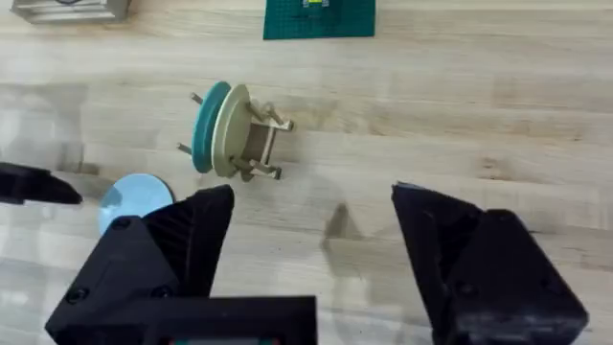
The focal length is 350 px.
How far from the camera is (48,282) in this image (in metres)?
0.507

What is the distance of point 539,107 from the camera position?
431 millimetres

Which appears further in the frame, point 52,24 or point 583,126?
point 52,24

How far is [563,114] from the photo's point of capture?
0.424 meters

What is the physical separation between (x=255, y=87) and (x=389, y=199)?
0.246m

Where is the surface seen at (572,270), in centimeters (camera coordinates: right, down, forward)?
(29.3, 11.6, 39.1)

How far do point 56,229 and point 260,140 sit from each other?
0.337 metres

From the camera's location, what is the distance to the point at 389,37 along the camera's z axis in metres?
0.483

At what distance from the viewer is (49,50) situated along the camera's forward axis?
58.8 cm

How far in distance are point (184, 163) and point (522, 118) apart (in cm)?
45.2

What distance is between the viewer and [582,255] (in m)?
0.393

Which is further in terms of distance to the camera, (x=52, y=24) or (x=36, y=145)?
(x=52, y=24)

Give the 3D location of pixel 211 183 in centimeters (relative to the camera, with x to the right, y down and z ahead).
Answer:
(-13.9, 2.2, 49.0)

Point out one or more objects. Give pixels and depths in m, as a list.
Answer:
- teal plate [204,126]: 0.382 m
- cream plate [230,129]: 0.394 m
- pale light blue plate [134,199]: 0.501 m
- small wooden rack [256,134]: 0.487 m

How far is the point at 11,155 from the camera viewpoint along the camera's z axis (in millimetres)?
561

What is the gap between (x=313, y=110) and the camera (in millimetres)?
483

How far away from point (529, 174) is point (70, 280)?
63.0cm

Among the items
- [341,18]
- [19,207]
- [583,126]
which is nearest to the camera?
[583,126]
